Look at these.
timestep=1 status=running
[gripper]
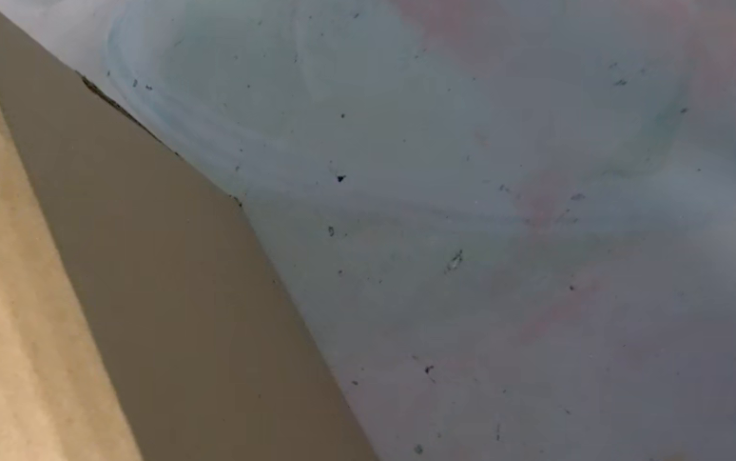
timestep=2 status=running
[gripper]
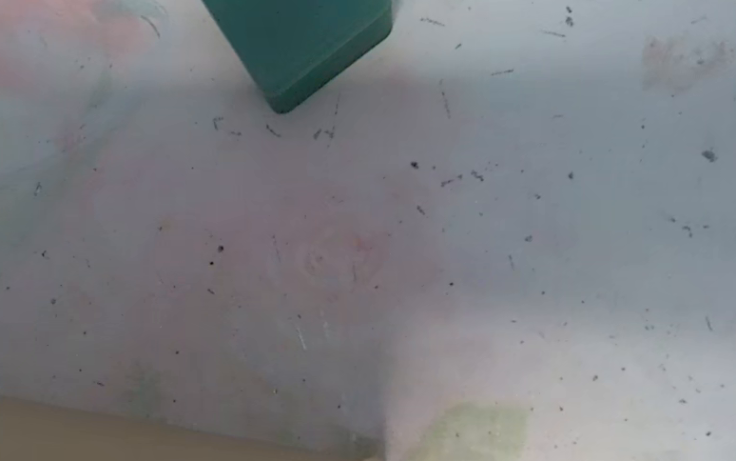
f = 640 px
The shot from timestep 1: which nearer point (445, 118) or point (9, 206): point (9, 206)
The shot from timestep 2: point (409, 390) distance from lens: 27.9 cm
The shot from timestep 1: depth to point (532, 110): 24.7 cm
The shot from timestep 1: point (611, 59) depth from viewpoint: 24.2 cm
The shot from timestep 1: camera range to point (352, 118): 26.5 cm
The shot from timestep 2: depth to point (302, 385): 28.4 cm
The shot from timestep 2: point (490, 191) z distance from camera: 30.2 cm
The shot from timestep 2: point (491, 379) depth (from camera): 27.7 cm
